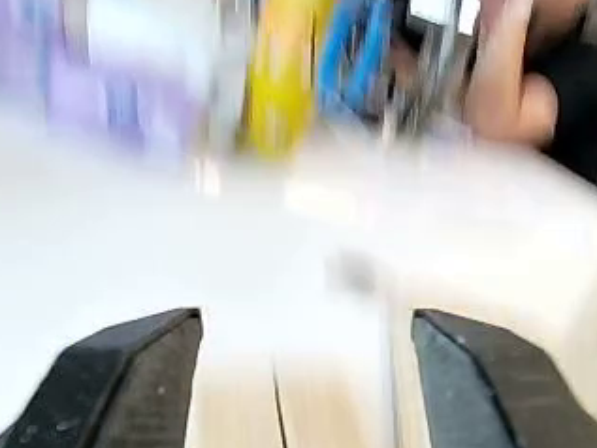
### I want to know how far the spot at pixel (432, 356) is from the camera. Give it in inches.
3.4

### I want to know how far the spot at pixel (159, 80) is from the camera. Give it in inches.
20.0

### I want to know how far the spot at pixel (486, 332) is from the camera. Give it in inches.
3.0

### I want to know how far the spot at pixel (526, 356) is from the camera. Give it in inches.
2.8

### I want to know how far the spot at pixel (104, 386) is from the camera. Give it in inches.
2.5

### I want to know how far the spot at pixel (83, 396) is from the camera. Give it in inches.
2.5

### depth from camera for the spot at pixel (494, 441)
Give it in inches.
2.4

